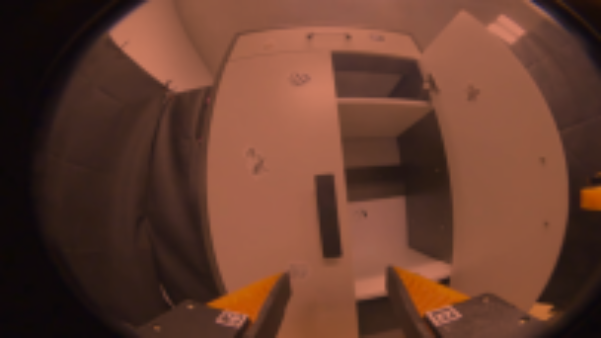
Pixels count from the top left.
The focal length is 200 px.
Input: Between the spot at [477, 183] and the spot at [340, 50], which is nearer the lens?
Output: The spot at [477, 183].
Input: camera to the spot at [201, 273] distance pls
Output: 0.819 m.
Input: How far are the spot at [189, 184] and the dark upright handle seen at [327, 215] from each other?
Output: 0.858 m.
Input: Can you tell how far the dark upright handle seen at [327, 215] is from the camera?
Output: 0.281 m.
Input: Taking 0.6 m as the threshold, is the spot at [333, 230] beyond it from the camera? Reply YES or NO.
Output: NO.
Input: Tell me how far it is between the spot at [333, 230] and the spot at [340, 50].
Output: 0.458 m.
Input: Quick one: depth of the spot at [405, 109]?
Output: 0.408 m.
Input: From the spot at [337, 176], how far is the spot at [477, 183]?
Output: 0.282 m.
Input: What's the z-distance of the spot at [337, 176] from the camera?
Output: 0.322 m.
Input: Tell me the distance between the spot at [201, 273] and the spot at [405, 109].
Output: 1.213 m.
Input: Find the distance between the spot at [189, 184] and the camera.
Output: 0.881 m.
